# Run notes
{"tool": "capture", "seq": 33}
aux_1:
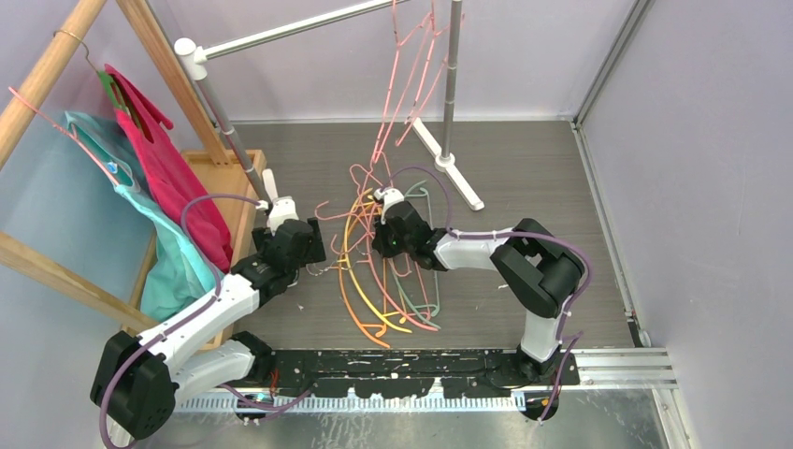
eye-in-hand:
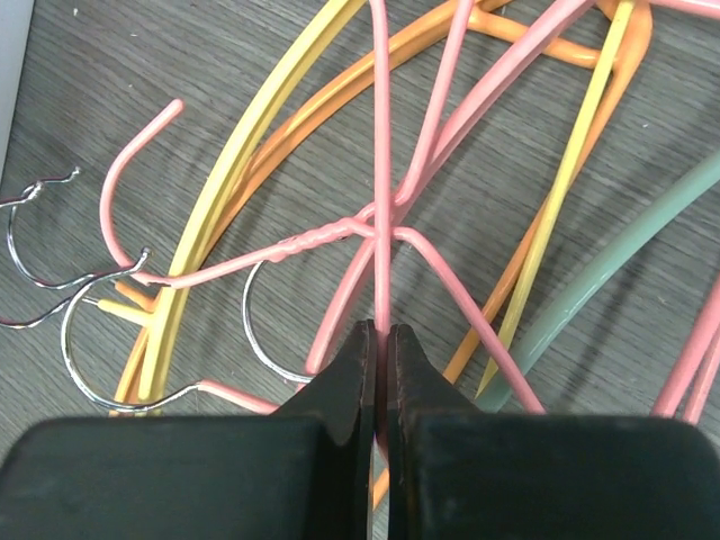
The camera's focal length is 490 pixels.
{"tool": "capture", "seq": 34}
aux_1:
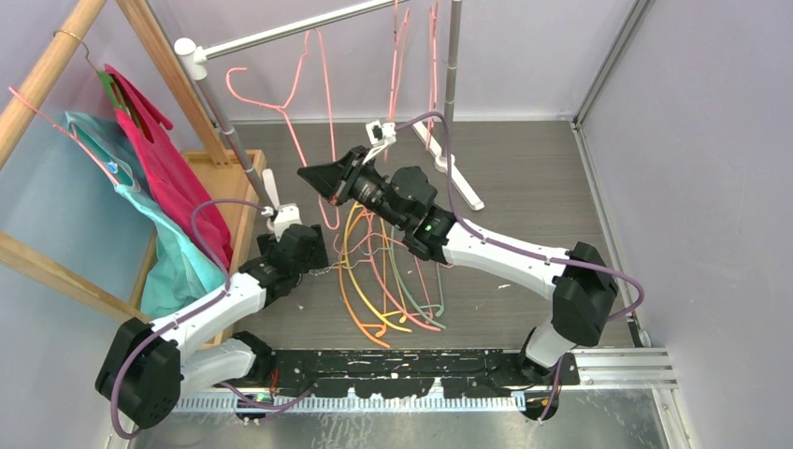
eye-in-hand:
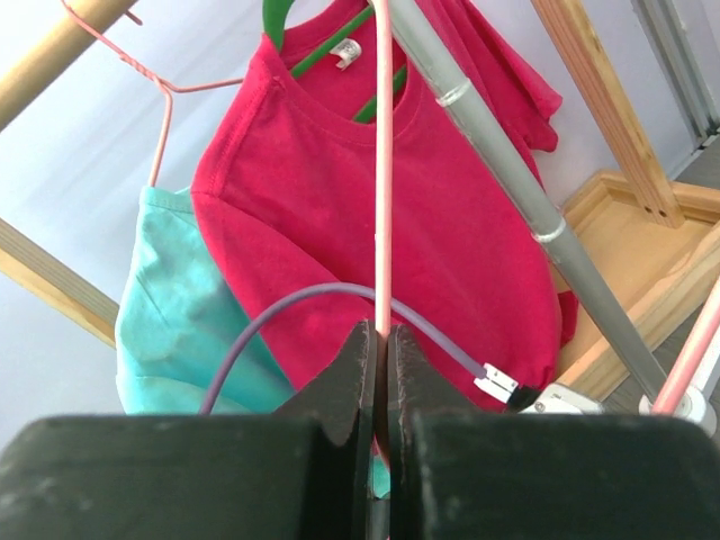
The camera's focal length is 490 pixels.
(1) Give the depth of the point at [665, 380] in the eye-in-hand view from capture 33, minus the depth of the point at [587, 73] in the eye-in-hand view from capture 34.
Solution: -349 millimetres
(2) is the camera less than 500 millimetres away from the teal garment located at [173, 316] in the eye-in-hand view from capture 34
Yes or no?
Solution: yes
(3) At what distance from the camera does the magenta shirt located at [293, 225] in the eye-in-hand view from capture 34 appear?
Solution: 369 millimetres
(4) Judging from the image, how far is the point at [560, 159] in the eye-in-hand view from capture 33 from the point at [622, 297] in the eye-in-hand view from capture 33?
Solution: 48 millimetres
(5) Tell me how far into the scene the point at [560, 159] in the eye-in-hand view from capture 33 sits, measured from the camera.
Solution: 154 millimetres
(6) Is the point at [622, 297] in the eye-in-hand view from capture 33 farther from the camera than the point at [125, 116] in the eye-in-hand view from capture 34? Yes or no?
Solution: no
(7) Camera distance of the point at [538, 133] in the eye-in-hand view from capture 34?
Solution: 594 millimetres
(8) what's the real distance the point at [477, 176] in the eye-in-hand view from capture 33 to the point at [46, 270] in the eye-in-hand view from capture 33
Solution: 200 millimetres
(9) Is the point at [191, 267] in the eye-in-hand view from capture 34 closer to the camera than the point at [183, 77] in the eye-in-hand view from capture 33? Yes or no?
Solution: no
